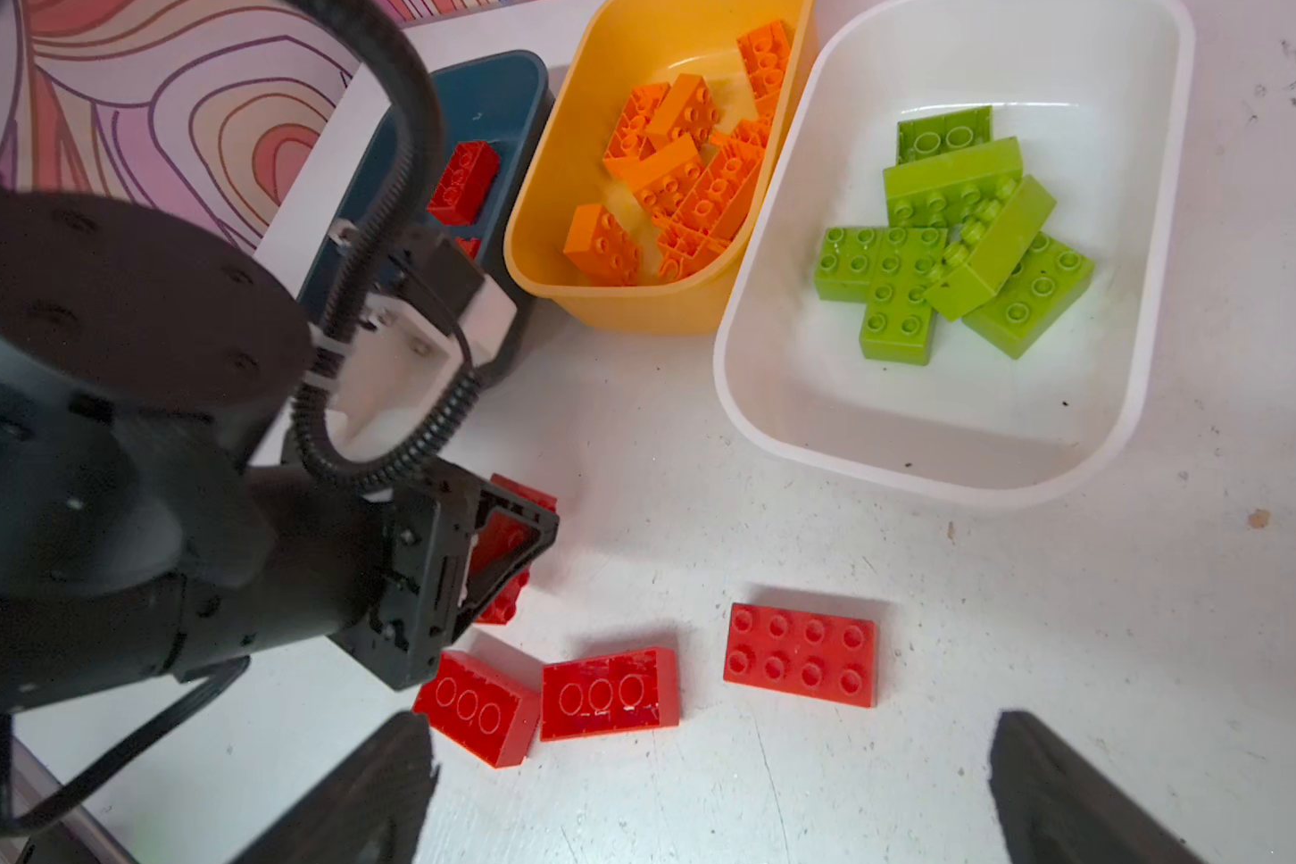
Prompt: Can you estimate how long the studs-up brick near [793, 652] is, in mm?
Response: Roughly 64 millimetres.

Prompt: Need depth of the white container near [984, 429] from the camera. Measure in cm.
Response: 27.8 centimetres or so.

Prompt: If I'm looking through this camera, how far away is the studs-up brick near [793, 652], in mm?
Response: The camera is 257 millimetres from the studs-up brick near [793, 652].

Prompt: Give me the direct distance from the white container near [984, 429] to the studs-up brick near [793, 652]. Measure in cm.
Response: Roughly 12.9 centimetres in a straight line.

